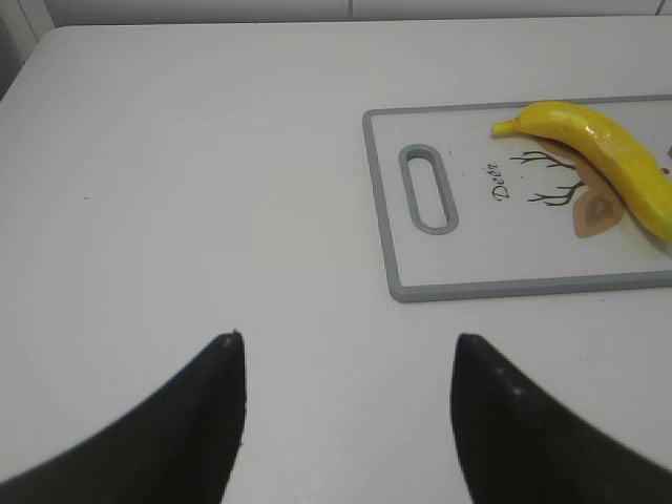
Determine if the end effector, advanced 20cm along its pointing direction, would still be short of the cutting board near column 486, row 215. Write 1 for yes and 0 for no.
Answer:
1
Determine if the end effector, advanced 27cm along its pointing direction, would still be short of the banana near column 599, row 137. Write 1 for yes and 0 for no.
Answer:
1
Determine if the end effector, advanced 60cm along its pointing direction, would still be short of the deer drawing near column 599, row 210. Write 1 for yes and 0 for no.
Answer:
0
